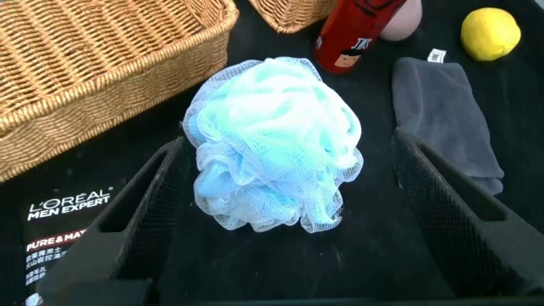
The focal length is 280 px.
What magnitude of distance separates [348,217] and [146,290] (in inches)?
9.57

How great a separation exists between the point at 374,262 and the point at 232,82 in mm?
214

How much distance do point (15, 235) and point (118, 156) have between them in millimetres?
90

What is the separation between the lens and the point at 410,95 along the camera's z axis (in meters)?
0.337

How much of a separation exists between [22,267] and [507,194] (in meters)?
0.495

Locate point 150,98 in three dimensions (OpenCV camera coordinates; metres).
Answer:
(-0.107, -0.050, 0.252)

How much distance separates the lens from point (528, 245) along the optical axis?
69 mm

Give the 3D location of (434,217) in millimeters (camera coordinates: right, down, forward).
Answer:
(57, 22, 92)

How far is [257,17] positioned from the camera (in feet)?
1.111

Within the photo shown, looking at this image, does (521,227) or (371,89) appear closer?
(521,227)

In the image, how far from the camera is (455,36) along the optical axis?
1.370ft

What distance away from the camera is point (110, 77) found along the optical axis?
0.642 feet

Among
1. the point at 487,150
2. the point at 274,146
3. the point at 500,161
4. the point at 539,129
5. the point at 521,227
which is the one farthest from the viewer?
the point at 539,129

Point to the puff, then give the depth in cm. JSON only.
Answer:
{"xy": [272, 145], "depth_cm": 17.6}

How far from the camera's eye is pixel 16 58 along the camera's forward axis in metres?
0.245

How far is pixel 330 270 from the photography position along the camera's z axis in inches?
9.93

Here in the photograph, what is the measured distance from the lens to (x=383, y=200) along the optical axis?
291 mm

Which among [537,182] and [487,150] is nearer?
[487,150]
